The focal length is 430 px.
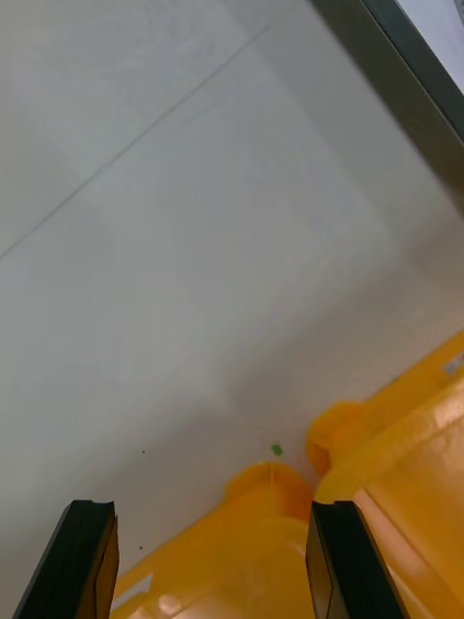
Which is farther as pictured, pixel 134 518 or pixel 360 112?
pixel 134 518

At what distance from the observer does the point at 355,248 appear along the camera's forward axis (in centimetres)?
24.4

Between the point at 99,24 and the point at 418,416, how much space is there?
0.814ft

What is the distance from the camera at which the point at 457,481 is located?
0.267 metres

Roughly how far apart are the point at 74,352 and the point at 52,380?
0.87 inches

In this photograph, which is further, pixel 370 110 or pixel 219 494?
pixel 219 494

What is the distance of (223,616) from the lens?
28.4 centimetres

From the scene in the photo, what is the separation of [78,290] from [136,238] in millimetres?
45

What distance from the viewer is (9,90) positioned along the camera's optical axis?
225mm

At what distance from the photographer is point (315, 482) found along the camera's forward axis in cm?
26.9

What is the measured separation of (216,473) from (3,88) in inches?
9.81

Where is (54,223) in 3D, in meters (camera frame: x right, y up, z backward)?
(-0.100, 0.048, -0.237)

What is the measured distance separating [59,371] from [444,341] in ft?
0.740

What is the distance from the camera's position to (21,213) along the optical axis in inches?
9.30

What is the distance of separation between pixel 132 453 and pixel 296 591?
14.1 centimetres

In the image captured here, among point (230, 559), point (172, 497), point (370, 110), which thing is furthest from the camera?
point (172, 497)

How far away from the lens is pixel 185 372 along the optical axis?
0.826 ft

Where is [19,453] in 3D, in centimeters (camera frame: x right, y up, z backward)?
(-13.0, -8.8, -25.9)

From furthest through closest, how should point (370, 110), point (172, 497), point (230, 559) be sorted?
point (172, 497)
point (370, 110)
point (230, 559)

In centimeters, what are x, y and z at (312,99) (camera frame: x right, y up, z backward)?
(4.3, 11.2, -23.0)

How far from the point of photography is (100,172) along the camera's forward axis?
0.233 m

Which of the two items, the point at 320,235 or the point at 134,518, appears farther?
the point at 134,518

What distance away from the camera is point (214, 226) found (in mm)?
237
